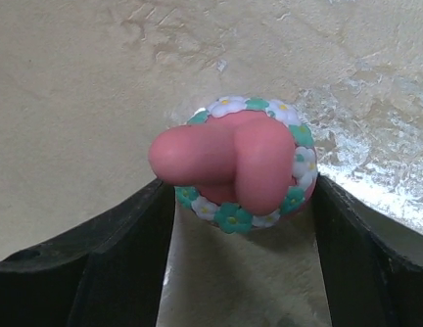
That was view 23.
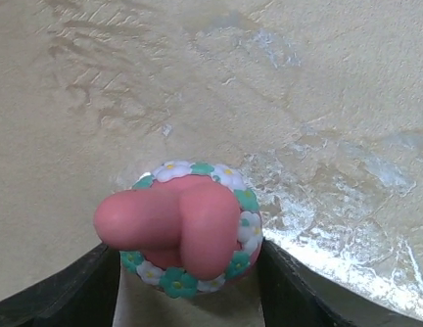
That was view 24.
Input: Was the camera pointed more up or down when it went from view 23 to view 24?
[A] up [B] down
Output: A
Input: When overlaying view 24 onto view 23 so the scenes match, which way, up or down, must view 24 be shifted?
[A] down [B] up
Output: B
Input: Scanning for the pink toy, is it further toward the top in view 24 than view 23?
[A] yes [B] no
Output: B
